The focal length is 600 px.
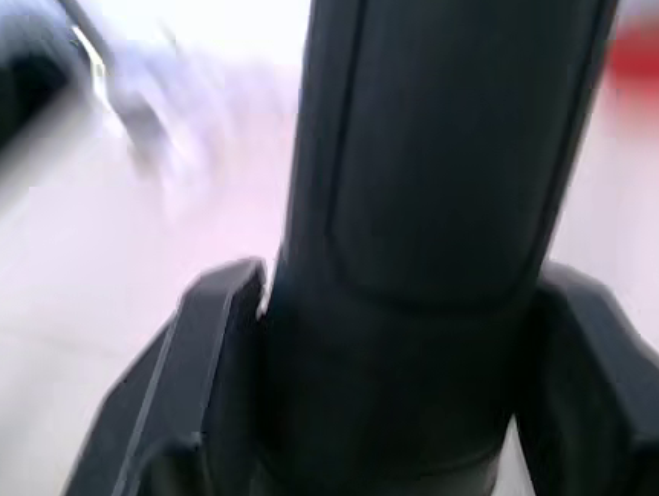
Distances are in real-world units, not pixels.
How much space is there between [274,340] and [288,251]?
13 millimetres

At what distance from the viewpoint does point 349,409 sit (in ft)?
0.239

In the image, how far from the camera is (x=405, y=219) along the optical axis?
0.063 metres

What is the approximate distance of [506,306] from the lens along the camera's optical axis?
0.226 feet

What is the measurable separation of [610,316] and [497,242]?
18mm

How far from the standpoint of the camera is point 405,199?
6.2 cm

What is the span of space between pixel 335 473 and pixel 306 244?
1.20 inches

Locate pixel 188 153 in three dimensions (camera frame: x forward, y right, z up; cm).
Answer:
(59.9, -14.1, 9.4)

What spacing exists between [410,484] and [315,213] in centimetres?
3.7

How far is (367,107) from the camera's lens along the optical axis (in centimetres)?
6.0

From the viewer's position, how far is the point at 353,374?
0.071m

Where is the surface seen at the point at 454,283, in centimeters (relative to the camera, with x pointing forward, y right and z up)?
(6.5, 1.4, -0.4)

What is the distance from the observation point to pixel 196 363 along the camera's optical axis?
6.4cm

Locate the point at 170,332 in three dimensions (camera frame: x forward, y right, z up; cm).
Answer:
(6.9, -1.8, -1.0)

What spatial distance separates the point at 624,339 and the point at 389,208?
0.030 meters

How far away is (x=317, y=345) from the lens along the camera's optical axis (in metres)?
0.072

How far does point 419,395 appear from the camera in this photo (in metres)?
0.071
